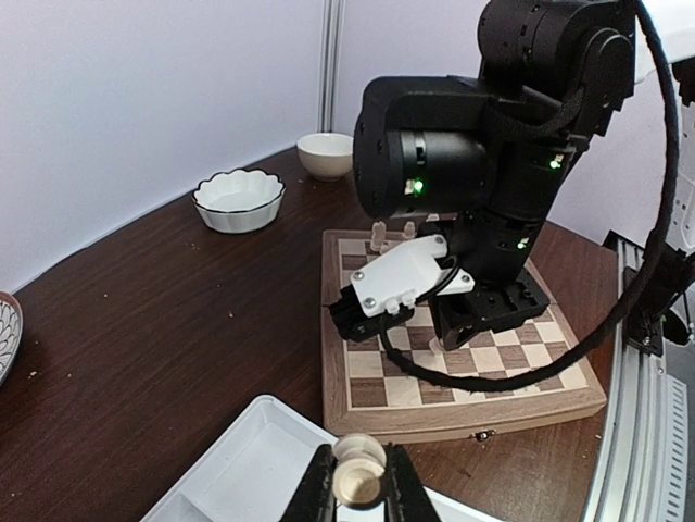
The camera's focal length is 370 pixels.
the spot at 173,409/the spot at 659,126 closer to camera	spot at 173,409
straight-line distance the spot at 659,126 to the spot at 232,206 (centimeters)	75.6
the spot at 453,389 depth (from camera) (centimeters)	31.1
